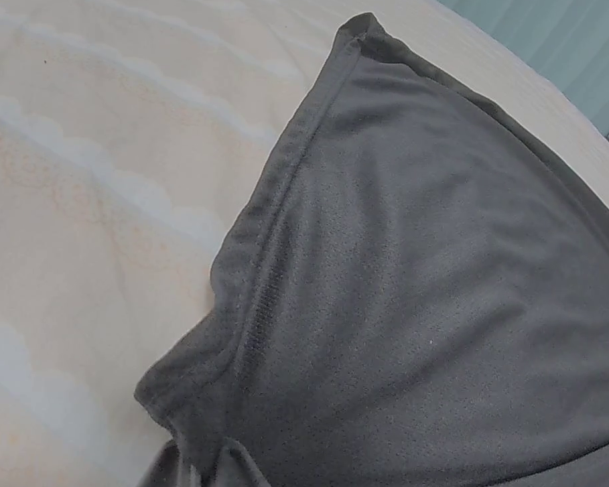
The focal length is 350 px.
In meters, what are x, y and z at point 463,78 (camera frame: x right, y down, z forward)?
(0.220, -0.215, 0.443)

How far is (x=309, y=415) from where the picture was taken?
10.5cm

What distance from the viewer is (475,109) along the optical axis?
0.326 m

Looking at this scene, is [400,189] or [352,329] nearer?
[352,329]

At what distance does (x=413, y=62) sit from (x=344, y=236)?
0.256 m

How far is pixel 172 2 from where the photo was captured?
0.247 m

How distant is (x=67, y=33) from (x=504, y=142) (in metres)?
0.368

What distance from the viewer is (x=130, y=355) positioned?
88 millimetres

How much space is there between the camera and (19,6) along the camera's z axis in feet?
0.560

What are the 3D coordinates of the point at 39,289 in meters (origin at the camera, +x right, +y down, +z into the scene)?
(-0.079, 0.014, 0.084)

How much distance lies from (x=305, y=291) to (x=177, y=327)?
4.8cm

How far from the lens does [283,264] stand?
0.128 metres

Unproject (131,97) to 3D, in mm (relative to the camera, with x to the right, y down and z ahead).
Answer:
(-83, -76, 153)

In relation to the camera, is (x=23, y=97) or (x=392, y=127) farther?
(x=392, y=127)

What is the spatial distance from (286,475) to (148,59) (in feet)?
0.721

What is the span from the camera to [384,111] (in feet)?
0.775

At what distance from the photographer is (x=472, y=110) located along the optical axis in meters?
0.322

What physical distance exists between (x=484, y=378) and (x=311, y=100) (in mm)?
177

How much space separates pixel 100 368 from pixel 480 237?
0.201 m

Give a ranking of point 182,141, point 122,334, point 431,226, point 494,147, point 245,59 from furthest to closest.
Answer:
point 494,147, point 245,59, point 431,226, point 182,141, point 122,334

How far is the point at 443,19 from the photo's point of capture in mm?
766

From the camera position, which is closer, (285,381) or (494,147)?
(285,381)

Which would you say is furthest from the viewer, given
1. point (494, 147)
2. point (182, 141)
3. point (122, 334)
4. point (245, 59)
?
point (494, 147)
